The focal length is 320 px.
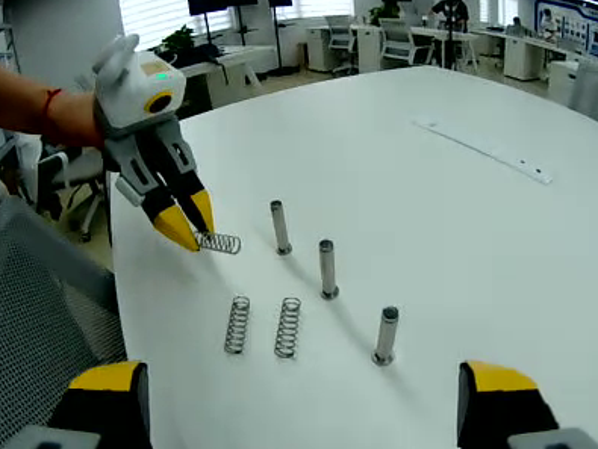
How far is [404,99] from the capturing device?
2.438ft

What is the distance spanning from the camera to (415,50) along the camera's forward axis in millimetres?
3107

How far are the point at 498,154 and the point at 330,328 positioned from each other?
1.424 feet

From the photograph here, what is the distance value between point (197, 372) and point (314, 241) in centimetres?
18.4

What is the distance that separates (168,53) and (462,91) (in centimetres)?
196.4

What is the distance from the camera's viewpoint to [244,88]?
9.781 feet

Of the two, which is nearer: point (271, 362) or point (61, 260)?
point (271, 362)

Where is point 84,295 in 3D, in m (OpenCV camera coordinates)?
(-0.244, 0.082, 0.297)

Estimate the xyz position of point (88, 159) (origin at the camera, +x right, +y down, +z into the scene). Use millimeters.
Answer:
(-1378, -419, 1729)

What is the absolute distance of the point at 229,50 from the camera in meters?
2.321

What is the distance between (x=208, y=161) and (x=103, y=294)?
31.0 cm

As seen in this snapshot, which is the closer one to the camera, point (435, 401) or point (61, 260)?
point (435, 401)

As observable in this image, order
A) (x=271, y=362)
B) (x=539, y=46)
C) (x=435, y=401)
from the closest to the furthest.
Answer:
(x=435, y=401)
(x=271, y=362)
(x=539, y=46)

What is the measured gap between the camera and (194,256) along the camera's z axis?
0.349 meters

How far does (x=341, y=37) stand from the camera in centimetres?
394.7

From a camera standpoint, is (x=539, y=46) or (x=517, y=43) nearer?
(x=539, y=46)

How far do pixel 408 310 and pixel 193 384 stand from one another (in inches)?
7.51

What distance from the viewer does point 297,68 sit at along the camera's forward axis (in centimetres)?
479.7

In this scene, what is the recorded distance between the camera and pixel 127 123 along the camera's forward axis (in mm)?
240

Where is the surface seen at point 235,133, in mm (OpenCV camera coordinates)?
(-135, -192, 648)

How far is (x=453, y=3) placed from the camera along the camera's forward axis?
113.98 inches

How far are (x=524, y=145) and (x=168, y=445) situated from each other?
2.263 feet

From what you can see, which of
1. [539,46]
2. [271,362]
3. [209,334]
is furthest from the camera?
[539,46]
